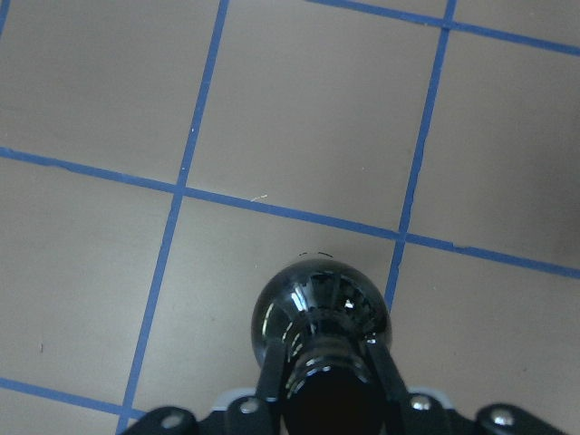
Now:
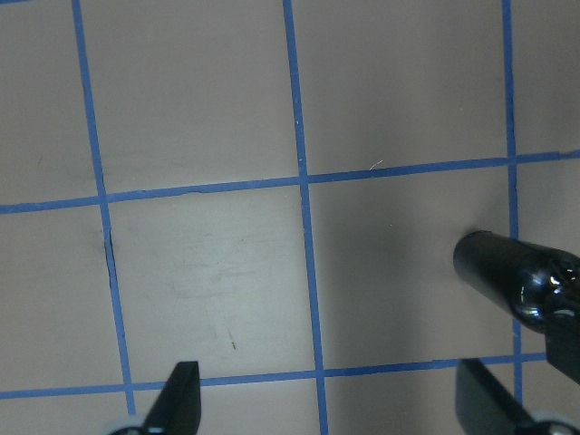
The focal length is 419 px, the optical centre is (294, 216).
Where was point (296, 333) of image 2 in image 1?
[115, 356]
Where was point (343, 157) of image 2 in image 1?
[228, 179]
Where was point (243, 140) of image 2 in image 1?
[131, 131]
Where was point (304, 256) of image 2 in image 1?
[152, 271]
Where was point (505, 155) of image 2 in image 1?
[395, 229]
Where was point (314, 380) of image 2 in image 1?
[116, 419]
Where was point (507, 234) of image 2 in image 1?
hidden
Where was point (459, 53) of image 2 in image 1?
[374, 113]
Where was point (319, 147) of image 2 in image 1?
[206, 161]
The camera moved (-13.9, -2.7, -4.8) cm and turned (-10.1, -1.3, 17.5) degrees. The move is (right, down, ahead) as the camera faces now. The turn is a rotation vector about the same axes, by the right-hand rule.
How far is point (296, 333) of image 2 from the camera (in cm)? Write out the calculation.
Match in image 1: (115, 356)
Lens distortion: small
With the camera's turn undone = (115, 356) rotated by (10.1, 1.3, -17.5) degrees = (171, 320)
Shift in x = 171 - 296 = -125 px
Pixels from centre = 171 - 294 = -123 px
Depth = (focal length · move right - pixels from centre · move ahead) / shift = (419 · (-13.9) - (-123) · (-4.8)) / (-125) = (-5824.1 - 590.4) / (-125) = -6414.5 / (-125) = 51.3 cm
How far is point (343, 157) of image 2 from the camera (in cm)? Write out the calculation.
Match in image 1: (228, 179)
Lens distortion: small
With the camera's turn undone = (228, 179) rotated by (10.1, 1.3, -17.5) degrees = (216, 125)
Shift in x = 216 - 343 = -127 px
Pixels from centre = 216 - 294 = -78 px
Depth = (focal length · move right - pixels from centre · move ahead) / shift = (419 · (-13.9) - (-78) · (-4.8)) / (-127) = (-5824.1 - 374.4) / (-127) = -6198.5 / (-127) = 48.8 cm
